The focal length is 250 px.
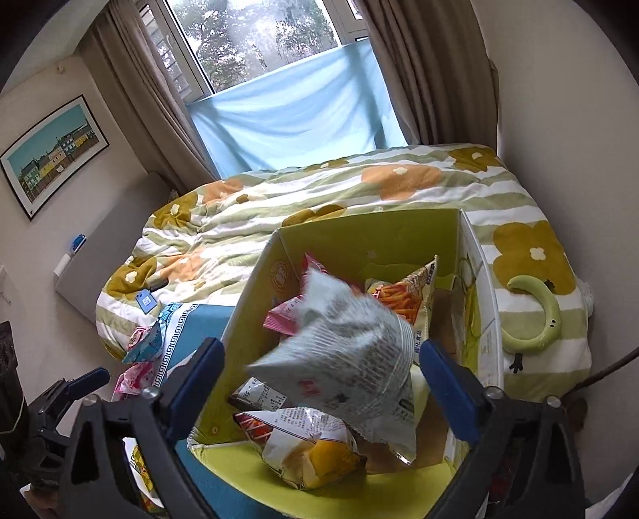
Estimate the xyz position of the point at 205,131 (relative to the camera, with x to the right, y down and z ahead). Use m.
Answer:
(-0.763, -0.938, 1.295)

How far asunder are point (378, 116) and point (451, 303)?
4.143 ft

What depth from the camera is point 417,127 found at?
1.000 meters

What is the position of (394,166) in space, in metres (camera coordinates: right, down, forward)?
(0.275, -0.393, 0.815)

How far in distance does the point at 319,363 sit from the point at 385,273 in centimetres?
25.0

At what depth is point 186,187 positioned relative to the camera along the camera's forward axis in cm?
143.1

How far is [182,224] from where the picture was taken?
1.133m

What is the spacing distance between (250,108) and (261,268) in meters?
1.371

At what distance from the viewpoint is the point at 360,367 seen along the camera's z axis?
0.353 feet

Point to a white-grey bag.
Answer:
[352, 351]

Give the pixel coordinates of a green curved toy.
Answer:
[552, 313]

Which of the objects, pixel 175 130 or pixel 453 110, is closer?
pixel 453 110

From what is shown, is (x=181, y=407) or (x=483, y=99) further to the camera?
(x=483, y=99)

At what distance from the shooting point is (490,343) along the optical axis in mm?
153

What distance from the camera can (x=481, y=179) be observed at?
0.679m

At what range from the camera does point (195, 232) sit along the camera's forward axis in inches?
44.15

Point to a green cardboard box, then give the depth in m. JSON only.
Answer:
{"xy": [256, 288], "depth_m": 0.263}

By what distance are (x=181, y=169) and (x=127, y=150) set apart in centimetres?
51.5

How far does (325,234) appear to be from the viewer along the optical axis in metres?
0.319

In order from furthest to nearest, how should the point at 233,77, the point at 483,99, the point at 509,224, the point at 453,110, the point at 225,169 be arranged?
the point at 225,169
the point at 233,77
the point at 453,110
the point at 483,99
the point at 509,224
